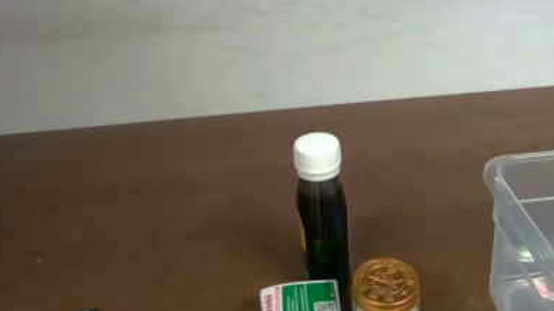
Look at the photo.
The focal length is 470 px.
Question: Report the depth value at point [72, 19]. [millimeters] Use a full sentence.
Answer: Point [72, 19] sits 587 millimeters from the camera.

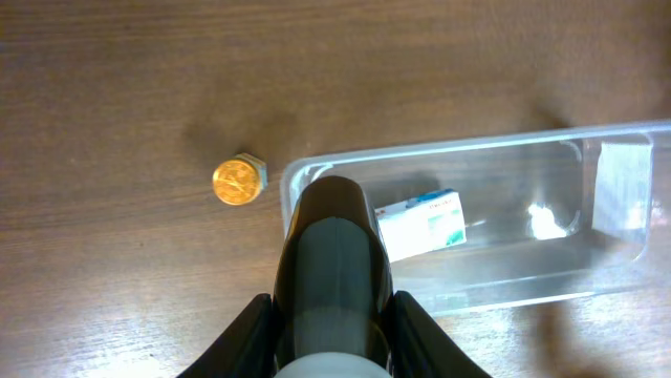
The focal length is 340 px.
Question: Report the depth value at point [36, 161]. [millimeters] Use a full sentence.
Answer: Point [36, 161] sits 324 millimeters from the camera.

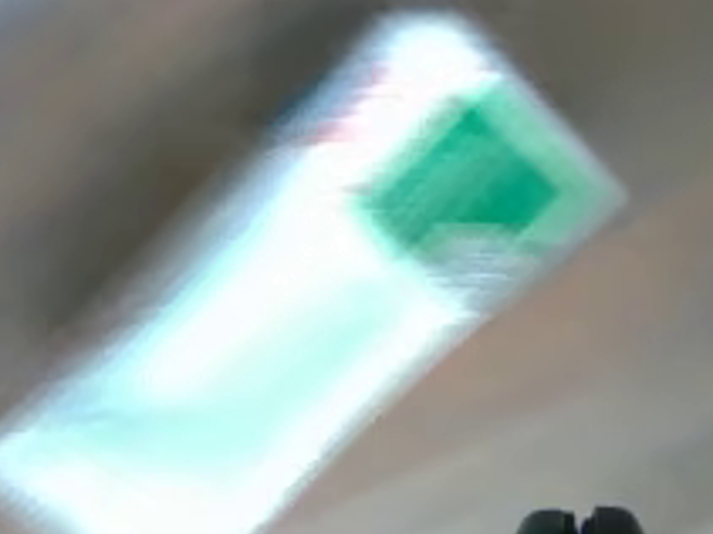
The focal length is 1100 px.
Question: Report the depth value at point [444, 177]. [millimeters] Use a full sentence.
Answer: Point [444, 177] sits 205 millimeters from the camera.

